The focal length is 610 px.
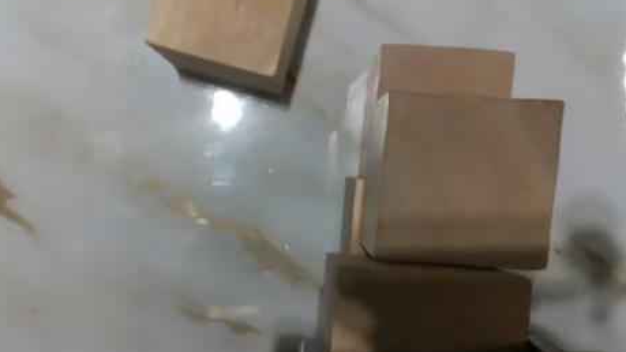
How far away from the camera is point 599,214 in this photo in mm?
332

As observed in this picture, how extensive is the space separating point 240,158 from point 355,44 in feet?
0.28

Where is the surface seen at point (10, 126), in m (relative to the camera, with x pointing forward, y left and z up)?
(0.317, 0.155, 0.025)

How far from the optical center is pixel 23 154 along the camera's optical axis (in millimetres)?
317

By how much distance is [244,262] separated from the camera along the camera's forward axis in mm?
323

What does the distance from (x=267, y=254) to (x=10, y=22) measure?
17.6 cm

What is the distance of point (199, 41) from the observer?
26.5 centimetres

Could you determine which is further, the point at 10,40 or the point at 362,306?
the point at 10,40

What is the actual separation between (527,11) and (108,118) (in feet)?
0.74

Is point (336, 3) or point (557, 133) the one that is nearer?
point (557, 133)

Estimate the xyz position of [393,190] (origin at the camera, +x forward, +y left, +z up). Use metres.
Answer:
(0.206, -0.027, -0.005)

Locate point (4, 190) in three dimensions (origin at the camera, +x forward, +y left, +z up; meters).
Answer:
(0.317, 0.158, -0.007)

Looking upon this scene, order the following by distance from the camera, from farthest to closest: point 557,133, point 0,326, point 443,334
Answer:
point 0,326
point 557,133
point 443,334

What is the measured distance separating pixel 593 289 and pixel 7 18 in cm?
33.8

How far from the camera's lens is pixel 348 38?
32.6 cm

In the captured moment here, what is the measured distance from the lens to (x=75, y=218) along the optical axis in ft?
1.05

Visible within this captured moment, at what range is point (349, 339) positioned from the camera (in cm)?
17.7

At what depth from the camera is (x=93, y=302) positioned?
319 millimetres

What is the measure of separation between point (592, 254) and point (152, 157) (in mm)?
240

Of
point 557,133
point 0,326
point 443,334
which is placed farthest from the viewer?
point 0,326

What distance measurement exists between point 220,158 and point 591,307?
0.704 feet

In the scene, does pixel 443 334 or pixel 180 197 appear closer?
pixel 443 334

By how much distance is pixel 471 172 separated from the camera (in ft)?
0.68
